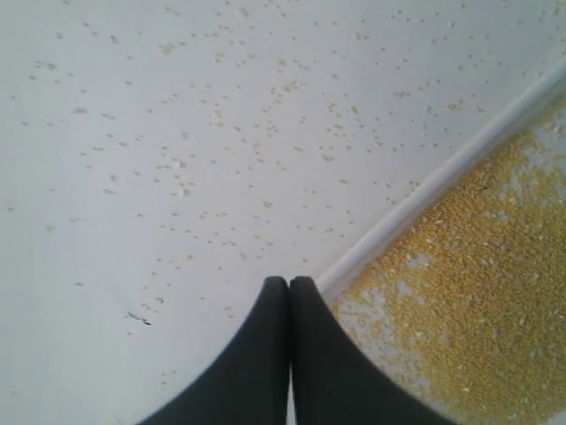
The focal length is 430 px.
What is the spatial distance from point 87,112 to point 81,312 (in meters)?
0.11

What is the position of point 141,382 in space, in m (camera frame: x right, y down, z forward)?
(-0.082, 0.111, 0.257)

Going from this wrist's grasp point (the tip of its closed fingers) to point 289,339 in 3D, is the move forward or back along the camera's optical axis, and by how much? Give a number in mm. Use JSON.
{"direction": "back", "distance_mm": 30}

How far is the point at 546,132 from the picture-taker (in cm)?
23.7

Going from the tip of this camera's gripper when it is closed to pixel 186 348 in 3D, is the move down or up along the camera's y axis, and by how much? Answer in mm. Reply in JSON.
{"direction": "down", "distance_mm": 59}

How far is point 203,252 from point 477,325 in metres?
0.17

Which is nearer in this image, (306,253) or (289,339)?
(289,339)

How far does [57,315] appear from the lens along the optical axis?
245 millimetres

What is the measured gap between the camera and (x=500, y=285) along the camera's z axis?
254 mm

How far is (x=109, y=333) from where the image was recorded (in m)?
0.25

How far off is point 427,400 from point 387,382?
0.23m

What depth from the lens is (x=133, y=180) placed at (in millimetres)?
232

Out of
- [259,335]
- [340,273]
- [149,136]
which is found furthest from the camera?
[340,273]

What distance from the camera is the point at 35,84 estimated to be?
0.22m

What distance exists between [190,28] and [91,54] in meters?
0.05

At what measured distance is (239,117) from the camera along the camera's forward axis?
228 millimetres

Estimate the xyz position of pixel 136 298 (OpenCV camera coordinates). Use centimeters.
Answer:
(-8.2, 6.0, 24.6)

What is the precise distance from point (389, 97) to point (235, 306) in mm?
145

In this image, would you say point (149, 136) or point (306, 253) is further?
point (306, 253)

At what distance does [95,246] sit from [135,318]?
47 millimetres

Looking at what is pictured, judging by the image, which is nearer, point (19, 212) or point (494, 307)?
point (19, 212)

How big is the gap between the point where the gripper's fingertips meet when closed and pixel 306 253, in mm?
129

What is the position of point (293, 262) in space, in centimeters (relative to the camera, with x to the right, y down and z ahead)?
(0.6, 4.0, 24.9)

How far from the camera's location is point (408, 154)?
23.9cm

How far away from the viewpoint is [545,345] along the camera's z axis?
0.27m

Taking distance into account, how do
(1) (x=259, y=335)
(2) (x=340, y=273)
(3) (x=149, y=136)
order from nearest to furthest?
(1) (x=259, y=335)
(3) (x=149, y=136)
(2) (x=340, y=273)

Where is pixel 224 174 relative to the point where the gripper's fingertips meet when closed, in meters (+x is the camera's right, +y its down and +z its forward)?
(-0.033, -0.041, 0.115)
